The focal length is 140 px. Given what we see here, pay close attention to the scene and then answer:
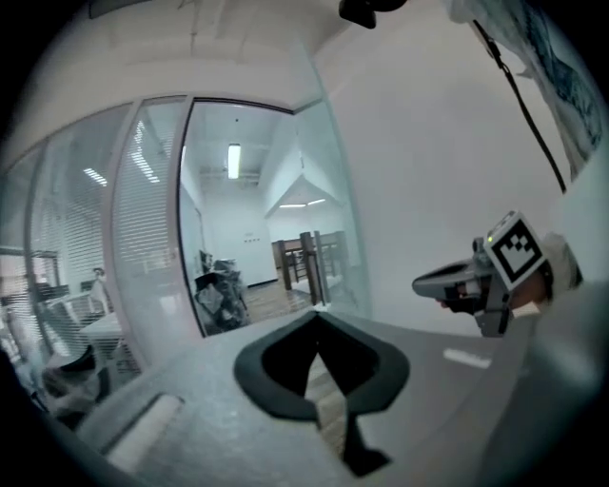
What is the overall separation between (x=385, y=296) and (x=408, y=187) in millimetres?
658

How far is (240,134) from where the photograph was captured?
7.608ft

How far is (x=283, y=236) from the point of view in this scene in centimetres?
430.1

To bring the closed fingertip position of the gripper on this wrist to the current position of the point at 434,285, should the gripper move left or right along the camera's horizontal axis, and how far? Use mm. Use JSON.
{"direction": "right", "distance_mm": 176}

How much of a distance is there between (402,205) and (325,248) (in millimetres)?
564

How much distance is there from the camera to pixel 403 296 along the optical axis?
2.332ft

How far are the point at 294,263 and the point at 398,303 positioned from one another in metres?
2.919

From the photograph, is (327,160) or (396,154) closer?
(396,154)

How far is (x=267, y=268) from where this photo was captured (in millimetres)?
4220

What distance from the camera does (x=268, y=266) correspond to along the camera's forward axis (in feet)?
13.890

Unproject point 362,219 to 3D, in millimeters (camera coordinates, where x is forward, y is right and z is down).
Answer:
(914, 353, -148)

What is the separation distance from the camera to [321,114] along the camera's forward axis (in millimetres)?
918

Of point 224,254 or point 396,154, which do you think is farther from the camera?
point 224,254

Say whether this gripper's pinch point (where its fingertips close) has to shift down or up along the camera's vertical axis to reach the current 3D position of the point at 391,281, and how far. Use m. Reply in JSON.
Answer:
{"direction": "down", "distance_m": 0.186}

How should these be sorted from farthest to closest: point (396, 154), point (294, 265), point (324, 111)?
point (294, 265) → point (324, 111) → point (396, 154)

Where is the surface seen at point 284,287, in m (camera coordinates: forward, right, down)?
(3.364, -0.609, 1.132)

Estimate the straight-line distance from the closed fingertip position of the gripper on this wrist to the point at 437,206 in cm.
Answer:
74.0

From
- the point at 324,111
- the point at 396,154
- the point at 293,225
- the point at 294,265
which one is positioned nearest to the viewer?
the point at 396,154

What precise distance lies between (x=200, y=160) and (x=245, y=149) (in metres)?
1.128

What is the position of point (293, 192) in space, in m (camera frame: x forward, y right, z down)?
(2.684, -0.300, -0.951)

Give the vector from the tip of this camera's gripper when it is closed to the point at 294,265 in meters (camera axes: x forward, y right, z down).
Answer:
(3.398, -0.368, 0.555)

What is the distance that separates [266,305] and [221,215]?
2897mm

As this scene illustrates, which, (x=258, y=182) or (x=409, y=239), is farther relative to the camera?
(x=258, y=182)

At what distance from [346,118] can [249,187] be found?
3.998 meters

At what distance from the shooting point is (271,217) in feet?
13.792

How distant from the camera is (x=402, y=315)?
2.348 ft

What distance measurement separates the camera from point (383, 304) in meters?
0.838
